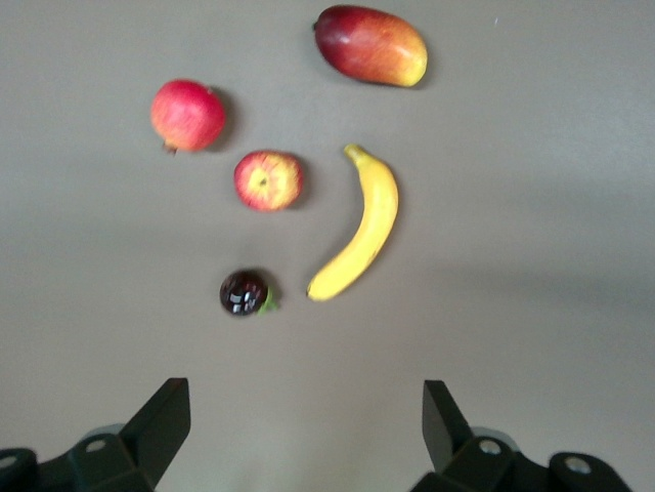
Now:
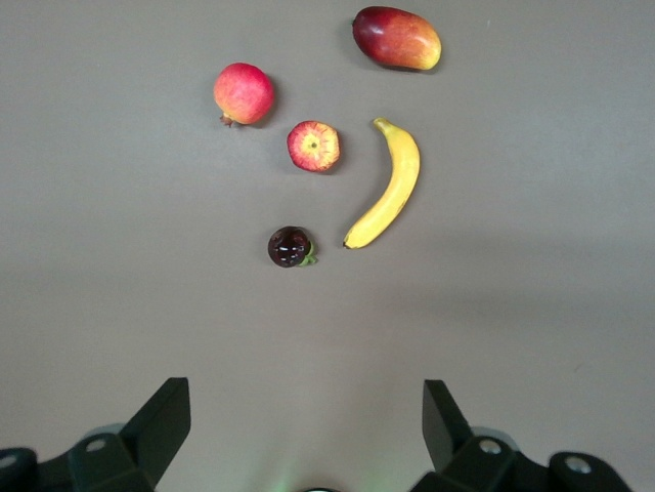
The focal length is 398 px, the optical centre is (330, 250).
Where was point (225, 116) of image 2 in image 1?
[168, 142]
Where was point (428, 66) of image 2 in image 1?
[410, 81]
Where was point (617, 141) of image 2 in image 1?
out of view
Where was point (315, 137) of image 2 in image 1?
[265, 173]
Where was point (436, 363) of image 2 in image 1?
[416, 430]
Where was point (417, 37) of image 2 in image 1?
[392, 46]
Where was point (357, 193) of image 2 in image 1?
[326, 232]
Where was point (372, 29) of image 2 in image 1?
[335, 36]
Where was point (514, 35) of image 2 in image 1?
[529, 38]
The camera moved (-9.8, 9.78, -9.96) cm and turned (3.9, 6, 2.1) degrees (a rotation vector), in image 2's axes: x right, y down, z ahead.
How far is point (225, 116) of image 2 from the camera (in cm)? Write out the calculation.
In image 1: (168, 142)
Lens distortion: small
Without the rotation = (168, 142) rotated by (-3.9, -6, -2.1) degrees = (117, 173)
Disparity in x = 117 − 225 = -108 px
Pixels from centre = 117 − 330 = -213 px
Depth = (focal length × move right − pixels from centre × move ahead) ÷ disparity = (398 × (-9.8) − (-213) × (-9.96)) ÷ (-108) = (-3900.4 − 2121.48) ÷ (-108) = -6021.88 ÷ (-108) = 55.8 cm
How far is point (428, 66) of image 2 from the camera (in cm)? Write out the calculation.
In image 1: (410, 81)
Lens distortion: small
Without the rotation = (410, 81) rotated by (-3.9, -6, -2.1) degrees = (360, 112)
Disparity in x = 360 − 428 = -68 px
Pixels from centre = 360 − 330 = 30 px
Depth = (focal length × move right − pixels from centre × move ahead) ÷ disparity = (398 × (-9.8) − 30 × (-9.96)) ÷ (-68) = (-3900.4 − (-298.8)) ÷ (-68) = -3601.6 ÷ (-68) = 53.0 cm
